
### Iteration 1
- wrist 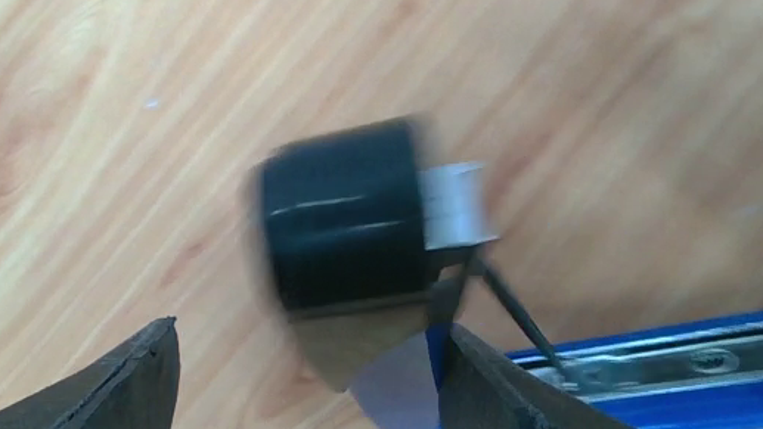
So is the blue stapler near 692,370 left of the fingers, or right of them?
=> right

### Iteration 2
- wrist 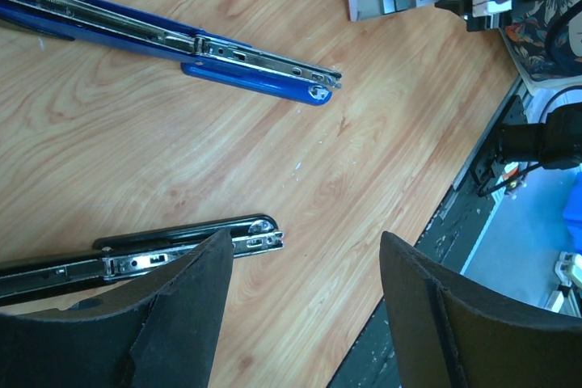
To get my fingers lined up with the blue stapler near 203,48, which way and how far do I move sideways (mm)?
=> 78 to the left

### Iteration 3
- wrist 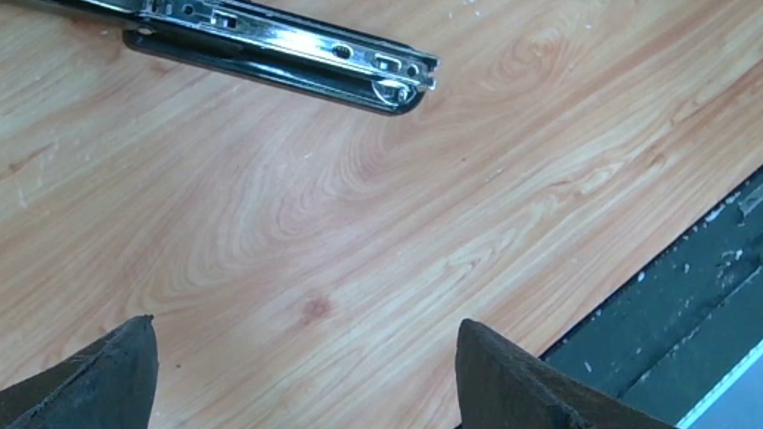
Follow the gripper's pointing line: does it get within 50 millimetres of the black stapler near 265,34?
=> Yes

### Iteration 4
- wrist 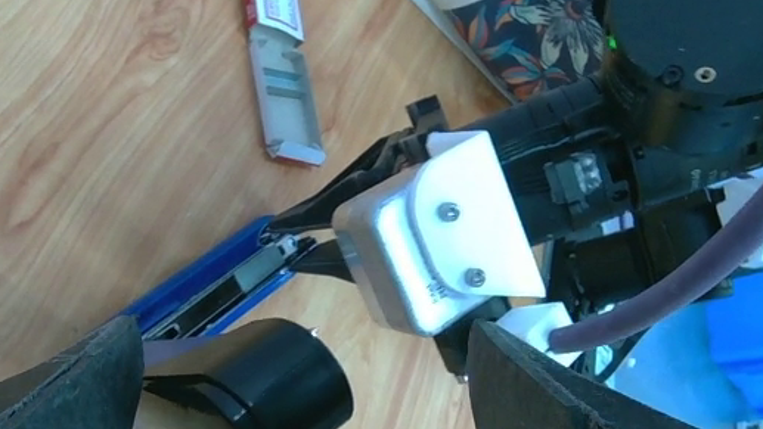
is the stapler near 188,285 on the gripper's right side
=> No

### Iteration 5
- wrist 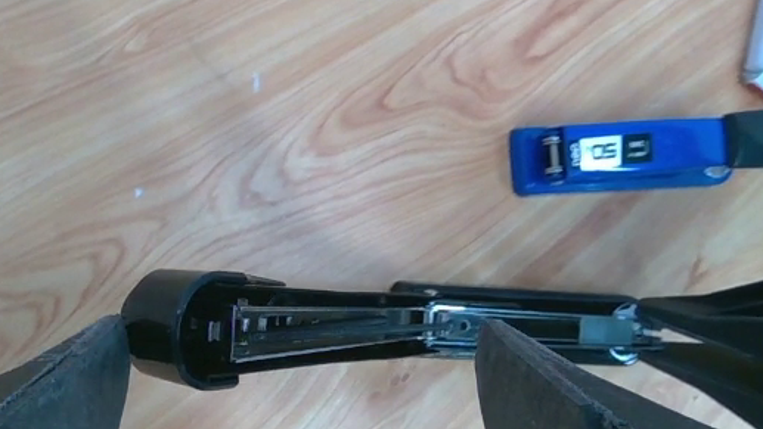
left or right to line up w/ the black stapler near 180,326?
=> left
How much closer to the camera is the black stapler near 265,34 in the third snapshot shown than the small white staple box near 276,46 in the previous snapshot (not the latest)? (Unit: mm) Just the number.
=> 111
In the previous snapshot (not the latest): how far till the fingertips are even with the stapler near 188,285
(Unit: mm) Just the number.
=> 93
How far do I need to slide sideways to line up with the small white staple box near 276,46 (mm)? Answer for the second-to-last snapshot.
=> 20 to the left
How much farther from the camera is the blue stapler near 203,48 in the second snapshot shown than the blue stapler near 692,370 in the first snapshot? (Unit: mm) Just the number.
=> 78
